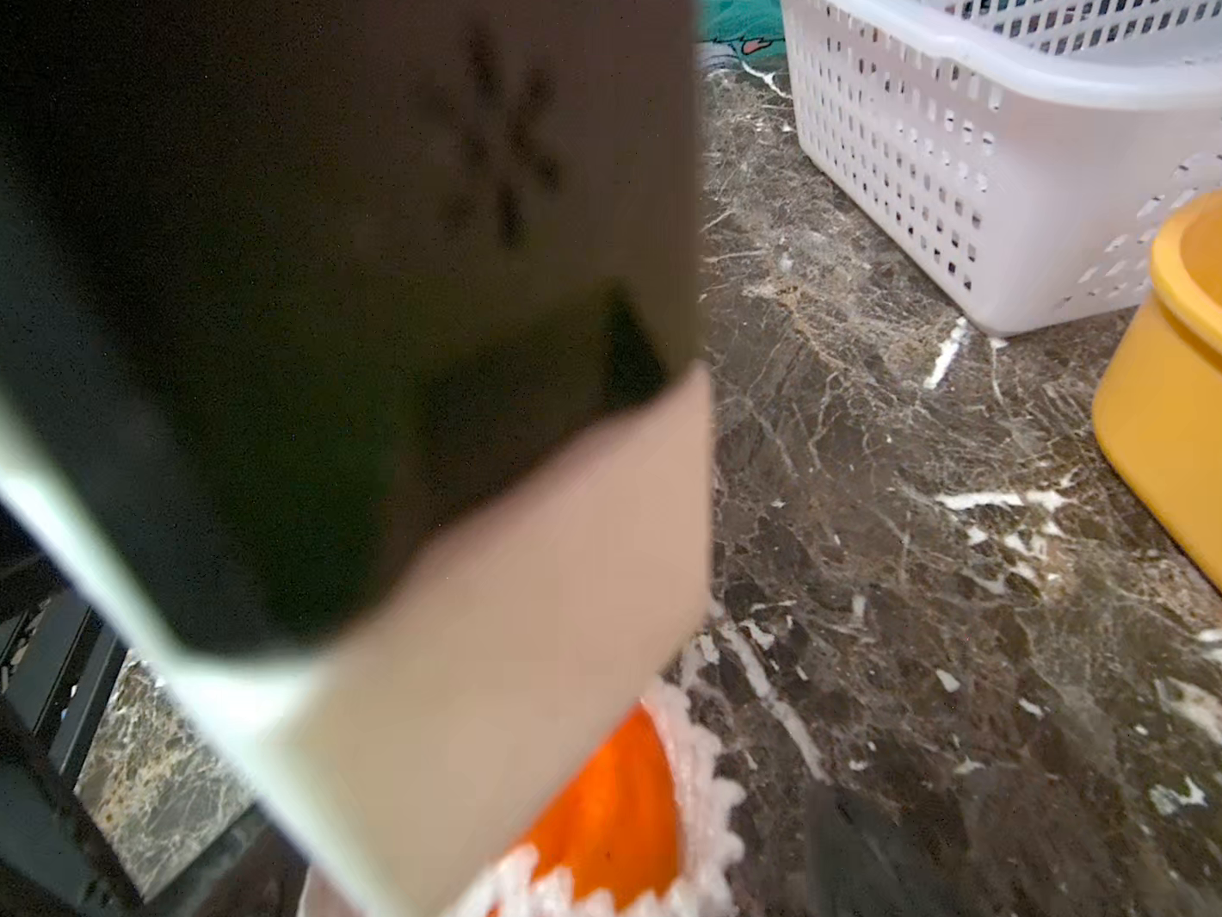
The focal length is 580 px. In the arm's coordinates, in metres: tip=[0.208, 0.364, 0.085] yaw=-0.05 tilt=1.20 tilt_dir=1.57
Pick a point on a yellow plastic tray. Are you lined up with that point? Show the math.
Yellow plastic tray: pixel (1215, 485)
Where the gripper would land if lowered vertically: (588, 889)
Error right in the picture ≈ 0.176 m
Error up in the picture ≈ 0.078 m
Picture right, in the arm's axes = (cos(yaw), sin(yaw)) = (cos(-0.05), sin(-0.05)) = (0.999, -0.050)
Picture up, in the arm's axes = (-sin(yaw), cos(yaw)) = (0.050, 0.999)
Move = error right × picture right + error up × picture up = 0.176 × (0.999, -0.050) + 0.078 × (0.050, 0.999) = (0.180, 0.069) m
Target = tip + move = (0.208, 0.364) + (0.180, 0.069) = (0.388, 0.433) m
Distance to move = √(0.180² + 0.069²) = 0.193 m
Lined up (within 0.02 m)? 0.193 ≥ 0.02, so no
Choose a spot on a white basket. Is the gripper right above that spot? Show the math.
White basket: pixel (1026, 101)
Where the gripper would land if lowered vertically: (588, 889)
Error right in the picture ≈ 0.145 m
Error up in the picture ≈ 0.167 m
Picture right, in the arm's axes = (cos(yaw), sin(yaw)) = (cos(-0.05), sin(-0.05)) = (0.999, -0.050)
Picture up, in the arm's axes = (-sin(yaw), cos(yaw)) = (0.050, 0.999)
Move = error right × picture right + error up × picture up = 0.145 × (0.999, -0.050) + 0.167 × (0.050, 0.999) = (0.153, 0.160) m
Target = tip + move = (0.208, 0.364) + (0.153, 0.160) = (0.361, 0.524) m
Distance to move = √(0.153² + 0.160²) = 0.221 m
Lined up (within 0.02 m)? 0.221 ≥ 0.02, so no
